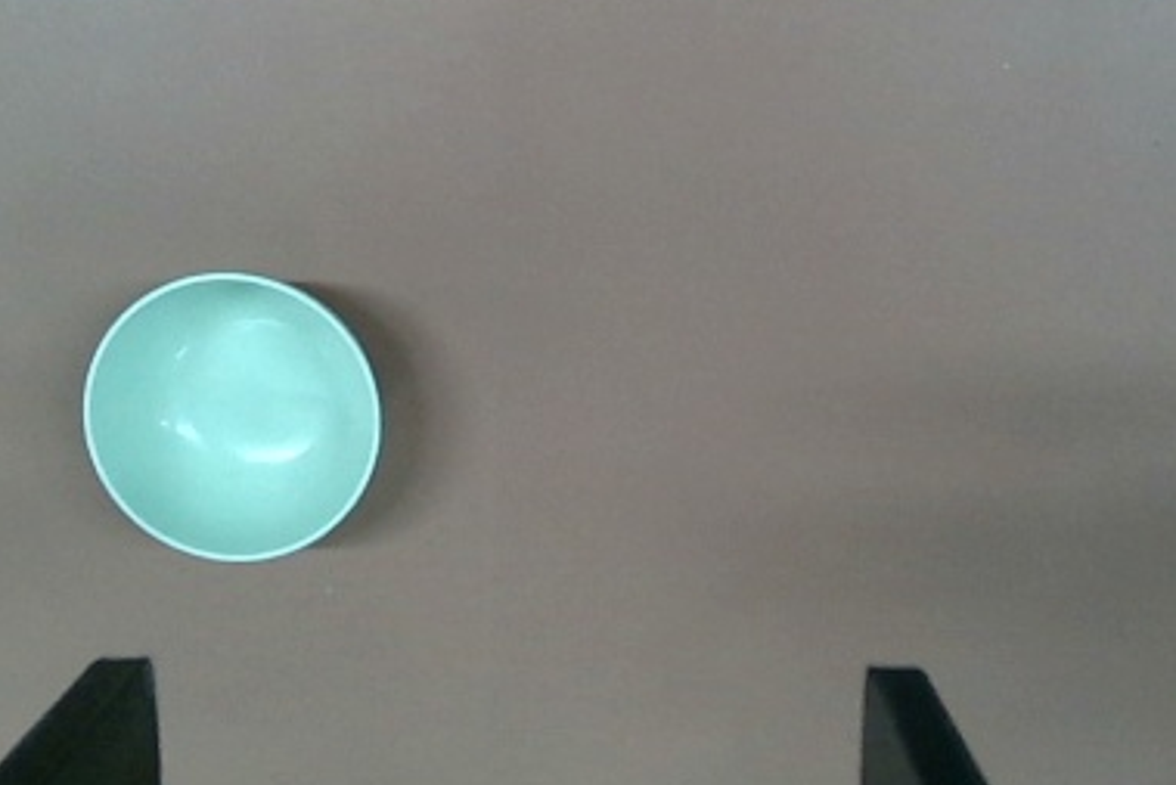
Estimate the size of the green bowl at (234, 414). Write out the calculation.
Actual size ≈ 13.8 cm
Edges: (82, 417), (383, 417)
Size in pixels = 383 - 82 = 301 px
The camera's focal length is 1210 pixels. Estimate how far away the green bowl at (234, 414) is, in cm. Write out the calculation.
Depth = focal length * actual size / size in pixels = 1210 * 13.8 / 301 = 55.5 cm
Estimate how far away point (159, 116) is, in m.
0.580
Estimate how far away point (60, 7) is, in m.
0.572
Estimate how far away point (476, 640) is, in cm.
61.8
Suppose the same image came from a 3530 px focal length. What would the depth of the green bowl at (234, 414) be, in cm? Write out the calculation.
Depth = focal length * actual size / size in pixels = 3530 * 13.8 / 301 = 161.8 cm
